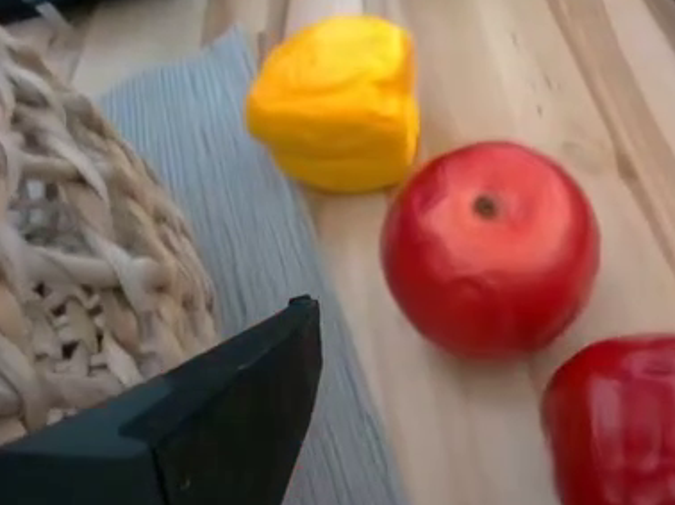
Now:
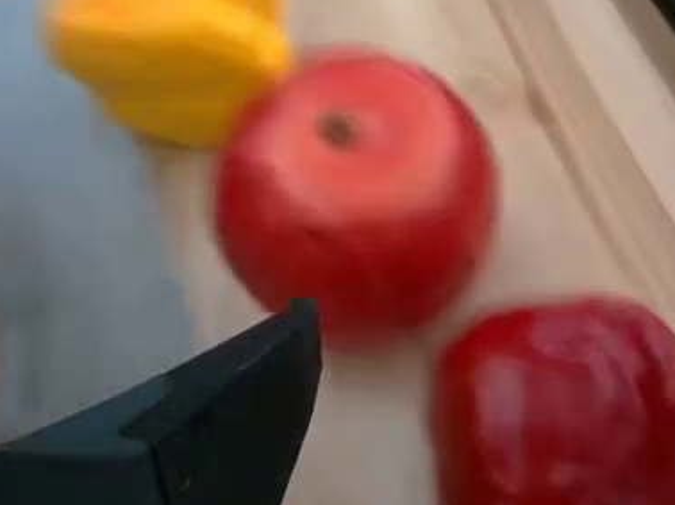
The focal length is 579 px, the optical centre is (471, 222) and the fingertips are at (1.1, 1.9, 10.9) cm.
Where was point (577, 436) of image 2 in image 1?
[663, 439]
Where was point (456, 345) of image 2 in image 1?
[566, 368]
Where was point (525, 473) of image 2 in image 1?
[625, 467]
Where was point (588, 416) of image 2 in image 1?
[670, 424]
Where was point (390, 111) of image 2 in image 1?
[521, 191]
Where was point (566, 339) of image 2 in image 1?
[653, 365]
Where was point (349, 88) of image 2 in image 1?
[490, 171]
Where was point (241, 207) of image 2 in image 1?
[413, 262]
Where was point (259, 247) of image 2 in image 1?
[427, 293]
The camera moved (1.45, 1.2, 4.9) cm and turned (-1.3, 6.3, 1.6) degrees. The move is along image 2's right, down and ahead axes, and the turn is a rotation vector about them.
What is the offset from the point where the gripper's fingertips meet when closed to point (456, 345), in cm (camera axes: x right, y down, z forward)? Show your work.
Same point in image 1: (566, 368)
Lens distortion: small
Without the rotation = (566, 368) rotated by (1.3, -6.3, -1.6) degrees = (505, 351)
Disparity in x = 505 − 456 = 49 px
Pixels from centre = 505 − 471 = 34 px
Depth = (focal length × move right − pixels from centre × move ahead) ÷ disparity = (579 × 1.45 − 34 × 4.9) ÷ 49 = (839.55 − 166.6) ÷ 49 = 672.95 ÷ 49 = 13.7 cm
Right of the camera = (x − centre x) × depth ÷ focal length = (456 − 471) × 13.7 ÷ 579 = -0.4 cm
Down from the camera = (y − centre y) × depth ÷ focal length = (345 − 222) × 13.7 ÷ 579 = 2.9 cm
From the fingertips = (right, down, depth) − fingertips = (-0.4, 2.9, 13.7) − (1.1, 1.9, 10.9) = (-1.5, 1.0, 2.8) cm
Would the fingertips close on that exact spot? no
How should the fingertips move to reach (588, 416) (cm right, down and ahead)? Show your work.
Same point in image 1: (670, 424)
Lens distortion: small, but the parallax is too slight for a reliable depth
Depth ≈ 11.4 cm
Right of the camera = (x − centre x) × depth ÷ focal length = (588 − 471) × 11.4 ÷ 579 = 2.3 cm
Down from the camera = (y − centre y) × depth ÷ focal length = (416 − 222) × 11.4 ÷ 579 = 3.8 cm
From the fingertips = (right, down, depth) − fingertips = (2.3, 3.8, 11.4) − (1.1, 1.9, 10.9) = (1.2, 1.9, 0.5) cm
Would the fingertips close on that exact spot? no
